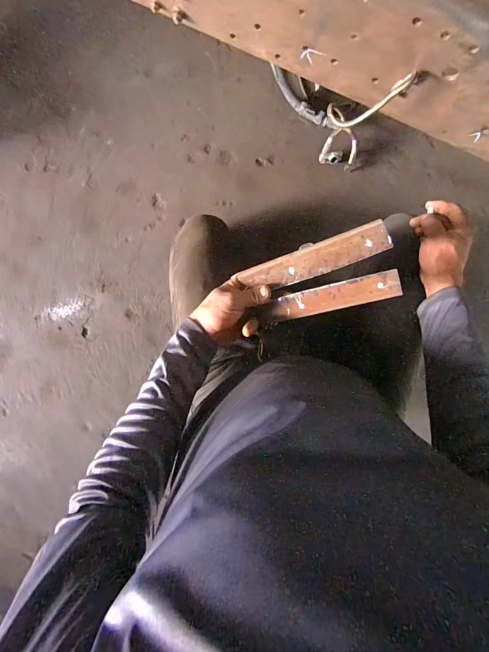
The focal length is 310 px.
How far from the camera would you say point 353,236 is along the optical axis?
1.305ft

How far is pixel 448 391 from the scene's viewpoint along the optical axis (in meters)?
0.415

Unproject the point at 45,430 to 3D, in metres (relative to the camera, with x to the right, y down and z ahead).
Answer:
(-0.489, 0.245, 0.808)

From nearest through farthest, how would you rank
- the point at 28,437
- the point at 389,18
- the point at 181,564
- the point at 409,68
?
the point at 181,564
the point at 389,18
the point at 409,68
the point at 28,437

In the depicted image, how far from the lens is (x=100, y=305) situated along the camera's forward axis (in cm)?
77.2

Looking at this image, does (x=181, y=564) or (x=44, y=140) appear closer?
(x=181, y=564)

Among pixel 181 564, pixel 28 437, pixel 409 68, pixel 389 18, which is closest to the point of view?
pixel 181 564

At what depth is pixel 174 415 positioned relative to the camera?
41.4cm

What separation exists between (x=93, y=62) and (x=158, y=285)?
58.9cm

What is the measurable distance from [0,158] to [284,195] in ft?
2.292

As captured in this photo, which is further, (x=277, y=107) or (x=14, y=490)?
(x=14, y=490)

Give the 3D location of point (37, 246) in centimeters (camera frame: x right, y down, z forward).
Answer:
(-50.0, -20.5, 74.7)

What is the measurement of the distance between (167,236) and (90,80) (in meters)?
0.439

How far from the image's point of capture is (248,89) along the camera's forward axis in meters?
0.718

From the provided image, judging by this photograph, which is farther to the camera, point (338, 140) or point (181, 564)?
point (338, 140)

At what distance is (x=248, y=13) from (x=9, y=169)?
662 mm

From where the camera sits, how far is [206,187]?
739 mm

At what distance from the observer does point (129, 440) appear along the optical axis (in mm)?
388

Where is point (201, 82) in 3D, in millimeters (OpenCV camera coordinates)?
(-109, -634, 728)

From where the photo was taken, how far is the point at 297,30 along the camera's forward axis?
1.316 ft

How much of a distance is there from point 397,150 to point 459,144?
0.943 ft

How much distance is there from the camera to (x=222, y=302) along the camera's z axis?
1.394ft

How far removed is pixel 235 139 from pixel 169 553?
0.808 m
